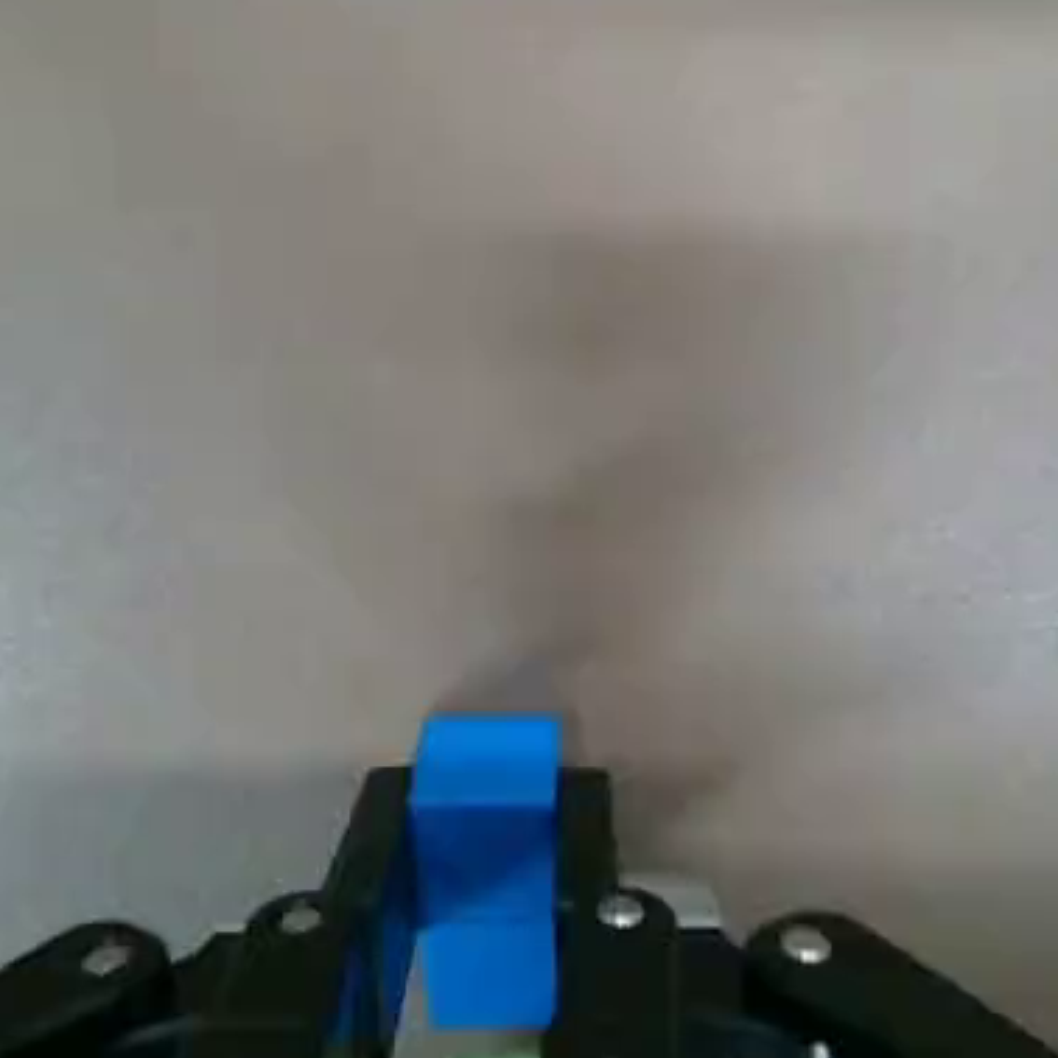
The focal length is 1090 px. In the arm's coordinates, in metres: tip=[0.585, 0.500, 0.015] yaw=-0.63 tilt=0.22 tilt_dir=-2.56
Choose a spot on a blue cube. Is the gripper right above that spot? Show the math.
Blue cube: pixel (488, 838)
Going straight down, the gripper lands at: (495, 815)
Error right in the picture: about 0.002 m
Error up in the picture: about 0.013 m (measured parallel to the ground, though from here the point appears below the landing spot)
Picture right, in the arm's axes = (cos(yaw), sin(yaw)) = (cos(-0.63), sin(-0.63)) = (0.808, -0.589)
Picture up, in the arm's axes = (-sin(yaw), cos(yaw)) = (0.589, 0.808)
Move = error right * picture right + error up * picture up = 0.002 * (0.808, -0.589) + 0.013 * (0.589, 0.808) = (0.009, 0.009) m
New position = tip + move = (0.585, 0.500) + (0.009, 0.009) = (0.594, 0.509) m
Length of the move = sqrt(0.009^2 + 0.009^2) = 0.013 m
Lined up (within 0.02 m)? 0.013 < 0.02, so yes
